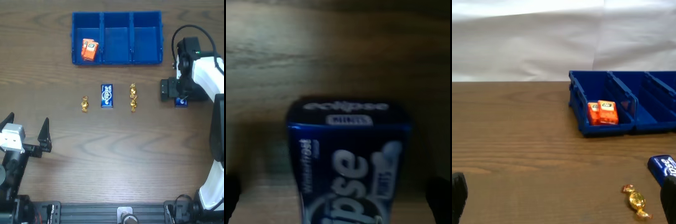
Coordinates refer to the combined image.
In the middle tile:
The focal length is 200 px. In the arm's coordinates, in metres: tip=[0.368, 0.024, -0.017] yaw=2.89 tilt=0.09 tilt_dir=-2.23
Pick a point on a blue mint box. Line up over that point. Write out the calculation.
Blue mint box: pixel (348, 156)
Spot straight below the gripper: (335, 176)
Gap right in the image ≈ 0.003 m
Gap up in the image ≈ 0.029 m
Image right, in the arm's axes = (cos(yaw), sin(yaw)) = (cos(2.89), sin(2.89)) = (-0.969, 0.249)
Image up, in the arm's axes = (-sin(yaw), cos(yaw)) = (-0.249, -0.969)
Move = gap right · image right + gap up · image up = 0.003 · (-0.969, 0.249) + 0.029 · (-0.249, -0.969) = (-0.010, -0.027) m
New position = tip + move = (0.368, 0.024) + (-0.010, -0.027) = (0.358, -0.003) m
Length of the move = √((-0.010)² + (-0.027)²) = 0.029 m
Lined up already (within 0.02 m)? 0.029 ≥ 0.02, so no
